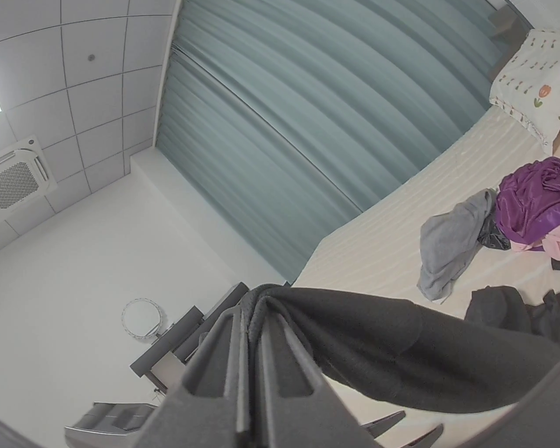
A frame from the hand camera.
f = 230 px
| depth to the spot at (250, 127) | 2000 millimeters |
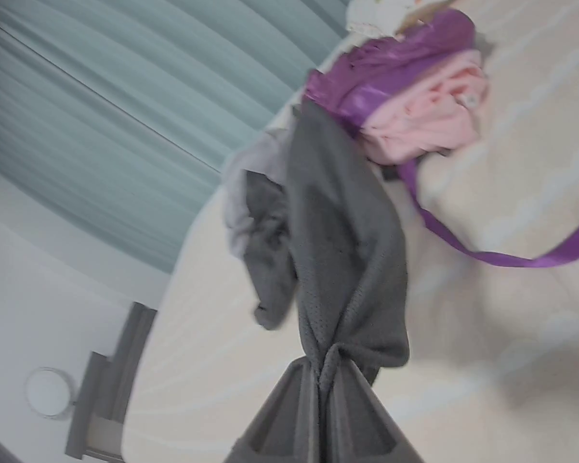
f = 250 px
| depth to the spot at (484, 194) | 155 millimeters |
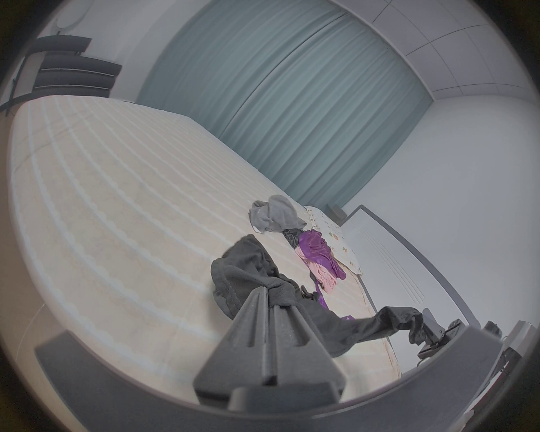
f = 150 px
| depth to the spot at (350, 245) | 1205 millimeters |
